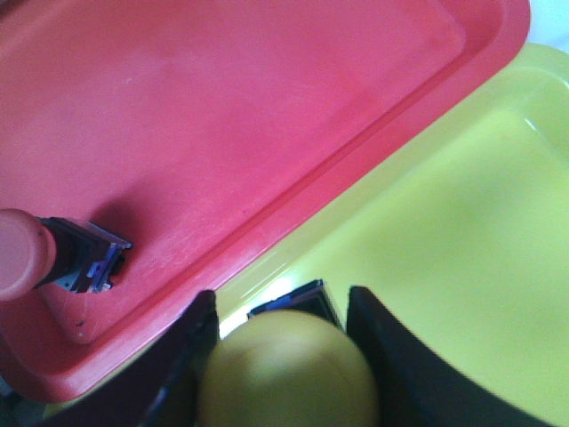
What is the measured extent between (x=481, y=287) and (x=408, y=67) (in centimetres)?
12.7

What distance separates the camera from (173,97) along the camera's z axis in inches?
10.47

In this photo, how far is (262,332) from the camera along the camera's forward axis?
9.4 centimetres

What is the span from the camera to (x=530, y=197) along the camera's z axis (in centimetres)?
23.4

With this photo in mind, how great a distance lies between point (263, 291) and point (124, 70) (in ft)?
0.524

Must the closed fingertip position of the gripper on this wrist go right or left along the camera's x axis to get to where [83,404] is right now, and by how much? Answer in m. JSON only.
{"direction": "left", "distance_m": 0.033}

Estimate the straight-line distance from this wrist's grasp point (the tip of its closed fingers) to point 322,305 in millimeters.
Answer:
15

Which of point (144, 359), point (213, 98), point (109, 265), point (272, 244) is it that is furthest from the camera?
point (213, 98)

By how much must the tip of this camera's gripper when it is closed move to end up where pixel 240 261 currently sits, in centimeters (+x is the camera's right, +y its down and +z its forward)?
(-2.3, -0.3, 9.9)

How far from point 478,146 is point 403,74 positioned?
0.058 meters

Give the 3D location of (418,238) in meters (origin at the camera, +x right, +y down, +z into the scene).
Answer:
(0.074, 0.019, 0.238)

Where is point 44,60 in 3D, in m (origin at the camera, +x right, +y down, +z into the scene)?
(-0.150, -0.091, 0.280)

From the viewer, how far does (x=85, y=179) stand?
268 mm

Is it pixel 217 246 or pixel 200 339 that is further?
pixel 217 246

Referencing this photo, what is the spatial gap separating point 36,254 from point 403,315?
0.178 meters

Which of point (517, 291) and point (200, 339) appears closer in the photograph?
point (200, 339)

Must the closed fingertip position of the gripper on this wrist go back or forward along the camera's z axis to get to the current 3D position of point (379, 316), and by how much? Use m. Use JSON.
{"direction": "back", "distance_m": 0.021}

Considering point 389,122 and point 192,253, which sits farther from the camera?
point 192,253

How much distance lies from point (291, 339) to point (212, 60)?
21.1 cm

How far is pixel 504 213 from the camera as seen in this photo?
23.4 centimetres

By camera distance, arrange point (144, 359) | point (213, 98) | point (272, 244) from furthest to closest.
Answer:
point (213, 98) → point (272, 244) → point (144, 359)

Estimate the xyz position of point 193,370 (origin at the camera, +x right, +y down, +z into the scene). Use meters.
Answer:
(-0.016, 0.031, 0.082)

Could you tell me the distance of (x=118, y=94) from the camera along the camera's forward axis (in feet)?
0.890

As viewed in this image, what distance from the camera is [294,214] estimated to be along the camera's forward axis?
21.5 cm

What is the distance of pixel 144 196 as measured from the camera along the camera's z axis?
259 millimetres

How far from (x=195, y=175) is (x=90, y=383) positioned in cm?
12.0

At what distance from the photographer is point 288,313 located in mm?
99
